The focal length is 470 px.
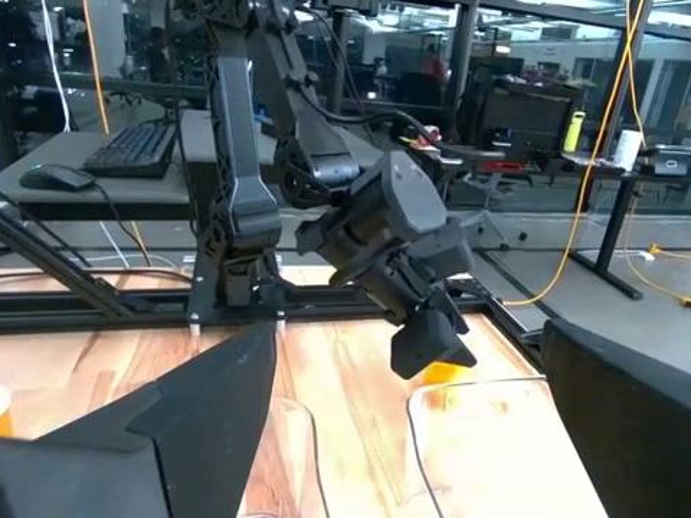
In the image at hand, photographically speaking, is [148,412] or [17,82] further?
[17,82]

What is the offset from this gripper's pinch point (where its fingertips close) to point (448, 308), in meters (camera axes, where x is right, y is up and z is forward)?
(0.086, -0.031, 0.354)

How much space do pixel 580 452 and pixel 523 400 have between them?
475 millimetres

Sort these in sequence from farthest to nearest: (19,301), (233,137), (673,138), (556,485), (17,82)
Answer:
(673,138), (17,82), (19,301), (233,137), (556,485)

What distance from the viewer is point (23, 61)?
312.8 cm

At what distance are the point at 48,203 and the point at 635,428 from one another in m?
0.951

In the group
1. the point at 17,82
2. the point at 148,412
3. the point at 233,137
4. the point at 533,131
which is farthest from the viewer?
the point at 17,82

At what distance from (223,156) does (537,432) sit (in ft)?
1.458

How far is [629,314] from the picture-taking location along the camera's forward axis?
2540 millimetres

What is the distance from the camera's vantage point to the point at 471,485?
1.342ft

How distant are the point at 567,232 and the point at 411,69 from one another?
171.9 cm

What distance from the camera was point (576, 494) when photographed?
404 millimetres

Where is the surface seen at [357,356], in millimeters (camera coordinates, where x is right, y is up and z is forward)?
(16, -120, 582)

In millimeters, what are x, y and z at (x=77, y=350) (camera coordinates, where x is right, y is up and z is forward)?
(-304, -104, 546)

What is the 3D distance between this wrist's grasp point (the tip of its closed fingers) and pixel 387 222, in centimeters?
28.1

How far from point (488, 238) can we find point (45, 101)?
3.202 meters

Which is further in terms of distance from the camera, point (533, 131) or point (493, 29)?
point (493, 29)

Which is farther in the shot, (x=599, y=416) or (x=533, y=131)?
(x=533, y=131)

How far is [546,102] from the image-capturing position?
7.095 feet

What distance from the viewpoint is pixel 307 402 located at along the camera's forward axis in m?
0.499

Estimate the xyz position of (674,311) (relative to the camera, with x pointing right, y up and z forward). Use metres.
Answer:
(1.932, -0.309, 2.622)

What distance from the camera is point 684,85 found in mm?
3903

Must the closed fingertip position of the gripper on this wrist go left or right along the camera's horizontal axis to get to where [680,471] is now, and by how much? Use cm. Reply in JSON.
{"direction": "right", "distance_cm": 3.0}

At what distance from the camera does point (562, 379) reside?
9.3cm

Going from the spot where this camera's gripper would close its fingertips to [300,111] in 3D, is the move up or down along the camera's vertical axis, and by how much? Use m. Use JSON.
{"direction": "up", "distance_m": 0.156}

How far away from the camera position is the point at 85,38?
3.160 meters

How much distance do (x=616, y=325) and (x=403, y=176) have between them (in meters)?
2.494
